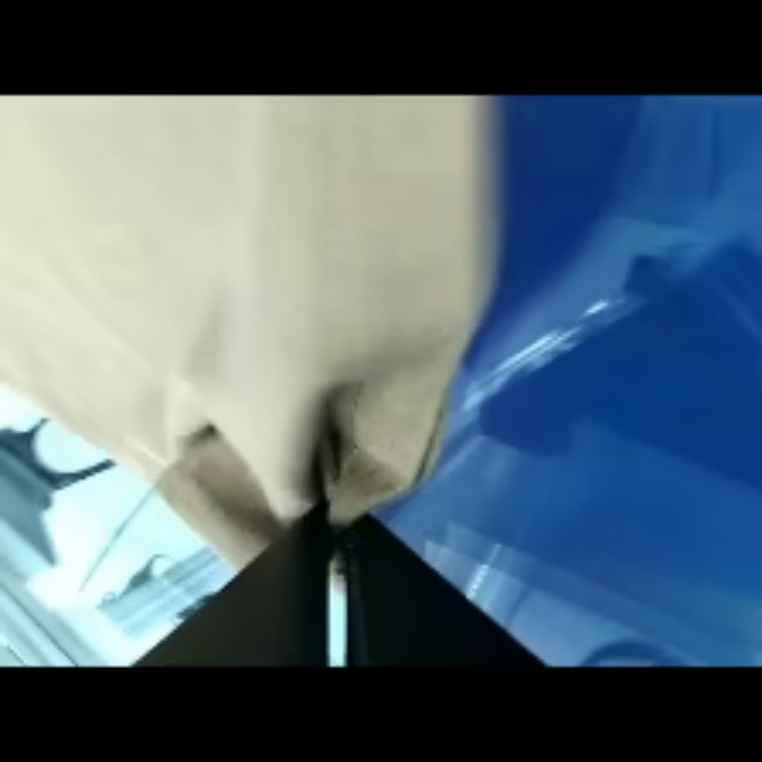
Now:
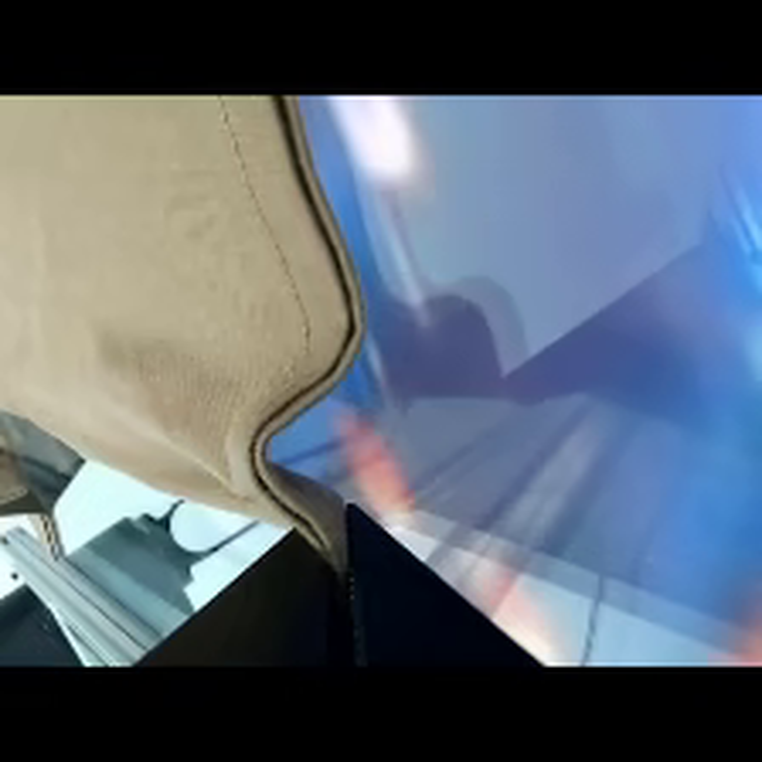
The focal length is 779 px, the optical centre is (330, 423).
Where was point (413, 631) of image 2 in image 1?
on the gripper
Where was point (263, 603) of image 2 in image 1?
on the gripper
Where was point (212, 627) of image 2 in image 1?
on the gripper
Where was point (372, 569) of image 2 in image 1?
on the gripper
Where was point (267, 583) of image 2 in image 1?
on the gripper
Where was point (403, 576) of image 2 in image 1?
on the gripper
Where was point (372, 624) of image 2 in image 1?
on the gripper
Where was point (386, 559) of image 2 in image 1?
on the gripper
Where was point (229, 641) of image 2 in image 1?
on the gripper
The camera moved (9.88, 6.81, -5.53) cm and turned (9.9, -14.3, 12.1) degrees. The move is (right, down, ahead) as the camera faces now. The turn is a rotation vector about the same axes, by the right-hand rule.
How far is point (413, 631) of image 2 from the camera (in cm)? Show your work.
Same point in image 1: it moves with the camera, so can't triangulate
Depth by eye ≈ 13.3 cm
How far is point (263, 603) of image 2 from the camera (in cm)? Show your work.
Same point in image 1: it moves with the camera, so can't triangulate
Depth by eye ≈ 14.0 cm
